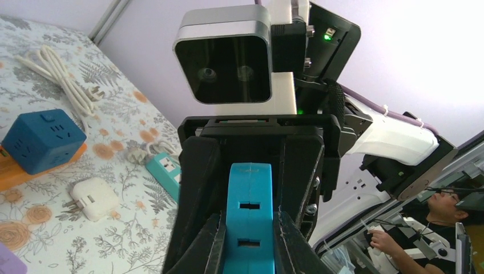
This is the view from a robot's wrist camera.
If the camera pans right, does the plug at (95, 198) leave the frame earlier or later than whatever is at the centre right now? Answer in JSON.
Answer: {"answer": "earlier"}
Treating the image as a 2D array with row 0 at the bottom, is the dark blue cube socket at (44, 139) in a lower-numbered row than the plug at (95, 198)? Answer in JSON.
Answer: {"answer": "no"}
